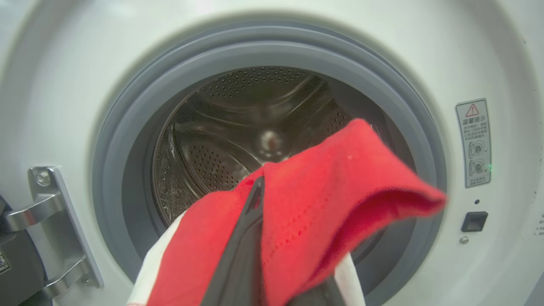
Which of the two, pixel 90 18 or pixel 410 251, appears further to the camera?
pixel 410 251

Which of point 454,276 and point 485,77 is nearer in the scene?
point 485,77

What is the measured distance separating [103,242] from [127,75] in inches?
6.83

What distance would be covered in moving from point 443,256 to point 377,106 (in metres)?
0.178

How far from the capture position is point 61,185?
18.7 cm

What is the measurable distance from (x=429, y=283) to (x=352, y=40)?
0.867ft

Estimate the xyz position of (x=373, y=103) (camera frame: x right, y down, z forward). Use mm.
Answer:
(83, -48, 168)

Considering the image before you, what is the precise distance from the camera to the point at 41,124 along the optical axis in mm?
178

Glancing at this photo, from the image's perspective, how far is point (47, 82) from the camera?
0.170 m

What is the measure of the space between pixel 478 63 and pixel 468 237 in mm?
165

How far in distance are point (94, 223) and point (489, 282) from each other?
41.5 cm

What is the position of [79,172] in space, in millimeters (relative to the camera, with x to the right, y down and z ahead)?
(-182, 11, 189)

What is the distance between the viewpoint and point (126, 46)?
0.520 feet

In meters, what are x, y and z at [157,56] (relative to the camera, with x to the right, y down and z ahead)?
(-0.090, -0.083, 0.160)

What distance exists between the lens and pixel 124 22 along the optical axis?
0.499ft

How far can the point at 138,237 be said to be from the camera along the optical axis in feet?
0.726

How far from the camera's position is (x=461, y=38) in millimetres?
138

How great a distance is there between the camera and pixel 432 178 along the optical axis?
7.09 inches

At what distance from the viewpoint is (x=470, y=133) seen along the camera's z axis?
0.163 meters

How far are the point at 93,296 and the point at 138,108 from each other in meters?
0.229
